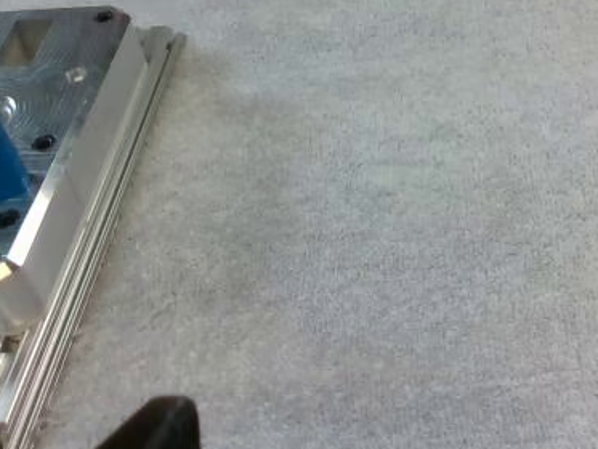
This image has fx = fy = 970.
[request] The spot at pixel (x=428, y=371) nearer to the lens than the spot at pixel (x=456, y=4)? Answer in JSON.
[reply] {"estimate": true}
[request] Distance of the spot at pixel (x=260, y=257) from the lens (mm)? Answer in JSON.
[reply] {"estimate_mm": 449}
[request] I want to know how far the spot at pixel (x=279, y=249) is from the camera. Give it in mm. Answer in JSON.
[reply] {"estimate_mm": 450}
[request] Is the spot at pixel (x=202, y=278) out past 200 mm from the camera? Answer in JSON.
[reply] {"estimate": true}
[request] I need to know if the spot at pixel (x=127, y=175) is closer than 650 mm to the camera. Answer in JSON.
[reply] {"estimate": true}
[request] From the camera, how far is the spot at pixel (x=61, y=414) (mm)? Answer in JSON.
[reply] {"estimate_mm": 411}
[request] I want to know how far the spot at pixel (x=260, y=257) is from the spot at pixel (x=428, y=371). Give it in mm. Answer in JSON.
[reply] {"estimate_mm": 101}
